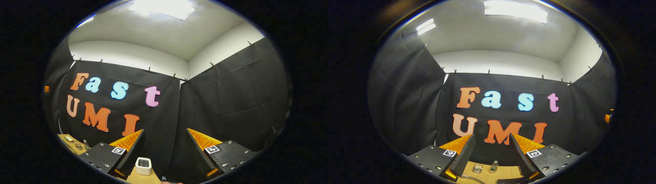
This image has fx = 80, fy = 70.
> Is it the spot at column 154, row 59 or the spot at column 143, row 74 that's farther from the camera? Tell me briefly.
Probably the spot at column 154, row 59.
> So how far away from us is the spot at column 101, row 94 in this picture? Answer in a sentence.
The camera is 727mm from the spot at column 101, row 94.
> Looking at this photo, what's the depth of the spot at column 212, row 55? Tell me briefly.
Depth: 1403mm.
